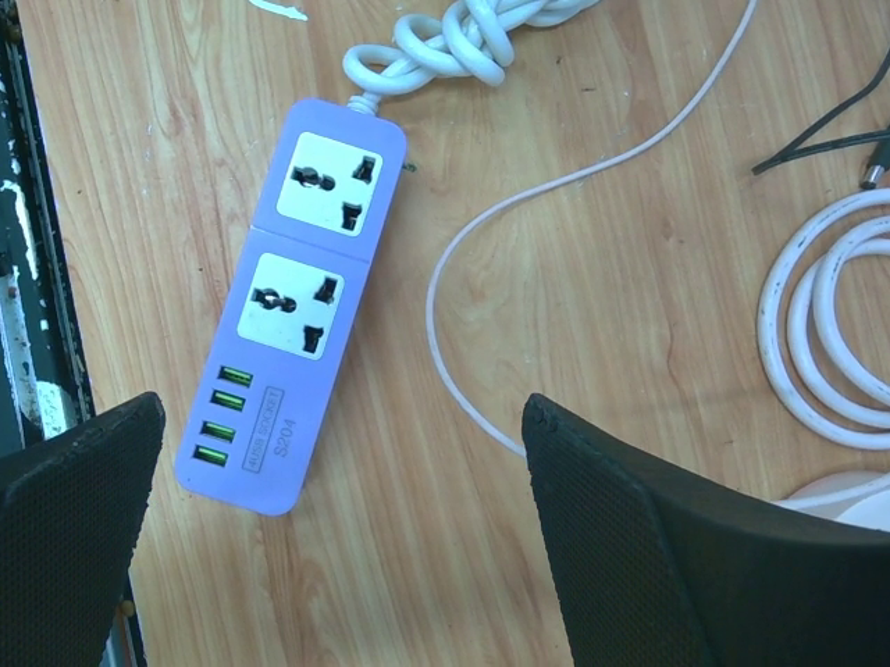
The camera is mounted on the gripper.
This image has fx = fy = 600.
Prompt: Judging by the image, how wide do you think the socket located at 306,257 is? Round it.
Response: The socket located at 306,257 is roughly 5 cm across.

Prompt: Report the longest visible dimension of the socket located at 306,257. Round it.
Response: Taking its longest dimension, the socket located at 306,257 measures about 16 cm.

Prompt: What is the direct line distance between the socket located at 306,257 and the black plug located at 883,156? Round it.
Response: The segment joining the socket located at 306,257 and the black plug located at 883,156 has a length of 26 cm.

